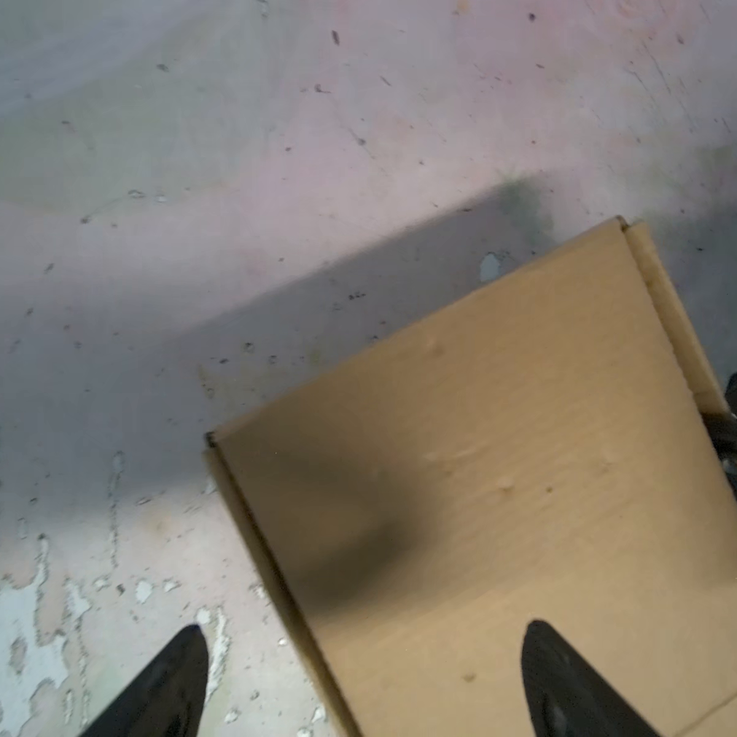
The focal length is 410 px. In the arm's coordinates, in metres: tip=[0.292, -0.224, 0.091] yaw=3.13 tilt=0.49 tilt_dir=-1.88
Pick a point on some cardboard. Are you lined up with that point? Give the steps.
Cardboard: at (486, 482)
Spot straight below the gripper: (345, 597)
Gap right in the image ≈ 0.042 m
Gap up in the image ≈ 0.028 m
Image right, in the arm's axes = (cos(yaw), sin(yaw)) = (cos(3.13), sin(3.13)) = (-1.000, 0.012)
Image up, in the arm's axes = (-sin(yaw), cos(yaw)) = (-0.012, -1.000)
Move = gap right * image right + gap up * image up = 0.042 * (-1.000, 0.012) + 0.028 * (-0.012, -1.000) = (-0.042, -0.027) m
Target = tip + move = (0.292, -0.224) + (-0.042, -0.027) = (0.250, -0.251) m
Distance to move = sqrt((-0.042)^2 + (-0.027)^2) = 0.050 m
Lined up (within 0.02 m)? 0.050 >= 0.02, so no
